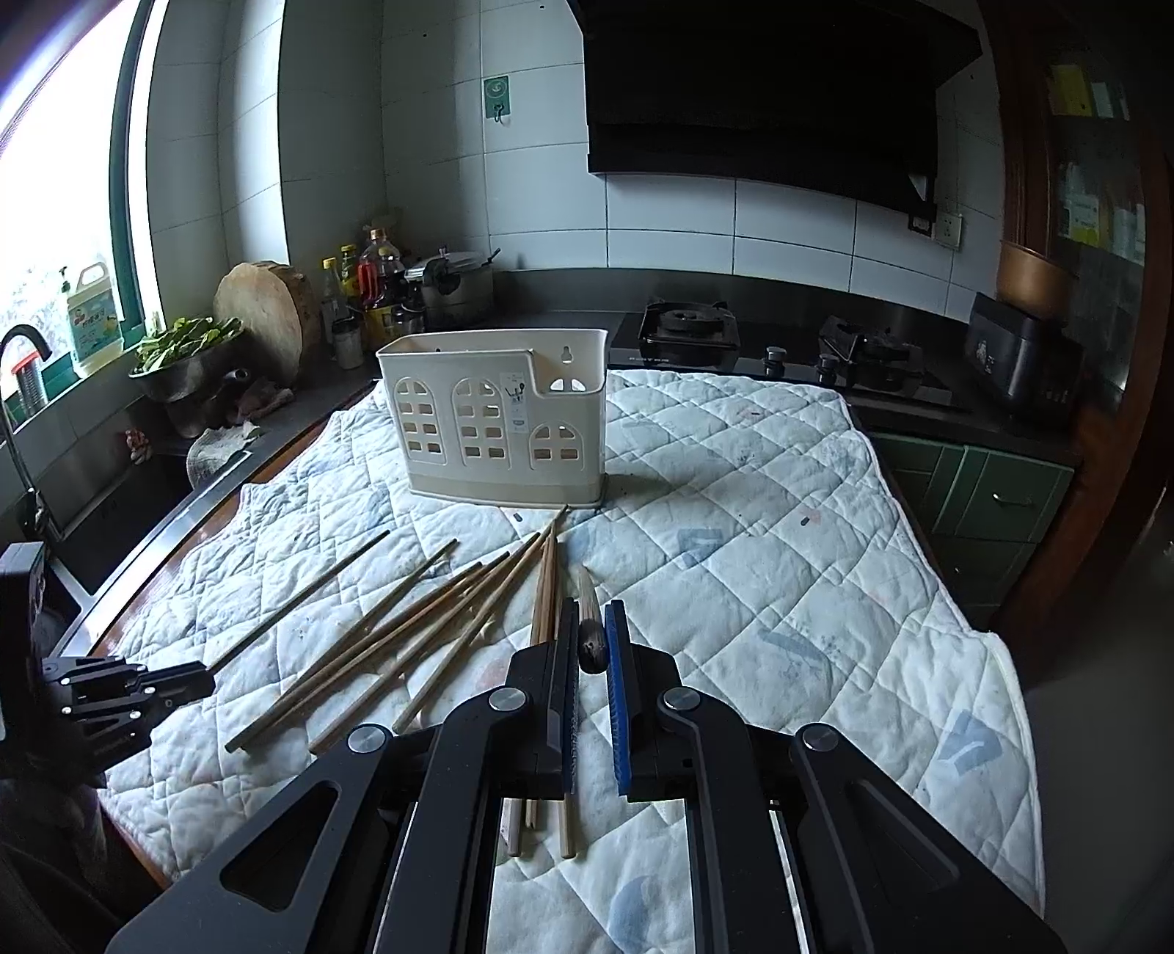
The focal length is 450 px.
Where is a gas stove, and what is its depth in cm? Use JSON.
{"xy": [690, 331], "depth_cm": 86.0}
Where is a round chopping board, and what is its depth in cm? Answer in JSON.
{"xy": [265, 316], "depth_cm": 68.9}
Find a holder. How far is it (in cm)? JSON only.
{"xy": [500, 426], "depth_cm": 36.0}
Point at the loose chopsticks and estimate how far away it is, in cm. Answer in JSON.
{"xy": [405, 660], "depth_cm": 26.1}
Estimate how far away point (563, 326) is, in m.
1.013
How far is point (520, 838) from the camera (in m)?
0.175
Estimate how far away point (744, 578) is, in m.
0.320
